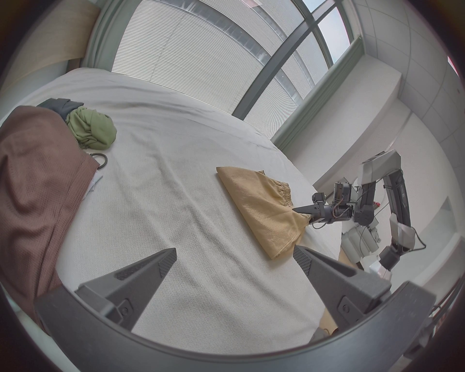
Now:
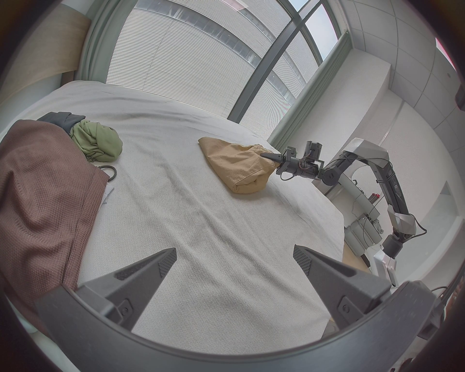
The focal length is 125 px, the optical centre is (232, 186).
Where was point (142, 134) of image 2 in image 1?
[139, 124]
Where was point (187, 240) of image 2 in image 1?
[169, 236]
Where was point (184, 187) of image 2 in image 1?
[174, 180]
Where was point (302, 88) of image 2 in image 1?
[310, 89]
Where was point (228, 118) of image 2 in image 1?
[232, 113]
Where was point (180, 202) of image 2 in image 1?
[168, 195]
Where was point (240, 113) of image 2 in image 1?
[245, 110]
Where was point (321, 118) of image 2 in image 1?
[327, 121]
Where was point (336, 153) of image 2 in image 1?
[340, 158]
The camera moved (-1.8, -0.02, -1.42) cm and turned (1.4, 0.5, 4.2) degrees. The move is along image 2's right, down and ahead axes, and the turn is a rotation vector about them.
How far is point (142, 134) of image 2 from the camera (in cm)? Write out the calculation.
Match in image 1: (139, 124)
Lens distortion: too large to triangulate
Estimated depth ≈ 29.1 cm
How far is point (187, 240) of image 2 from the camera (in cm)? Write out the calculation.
Match in image 1: (169, 236)
Lens distortion: too large to triangulate
Estimated depth ≈ 17.2 cm
